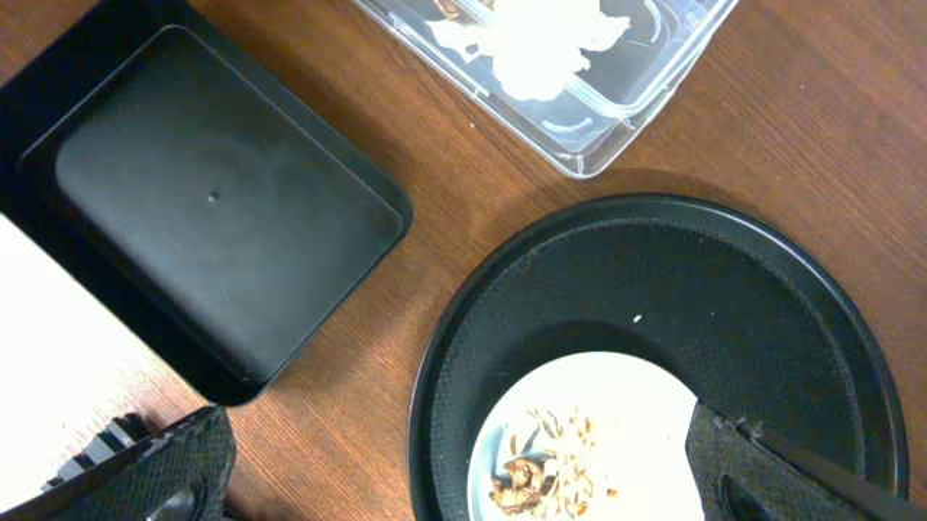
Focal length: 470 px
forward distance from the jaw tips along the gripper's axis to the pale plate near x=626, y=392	19.8 cm
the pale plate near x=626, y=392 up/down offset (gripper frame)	16.7 cm down
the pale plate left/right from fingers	12.0 cm right
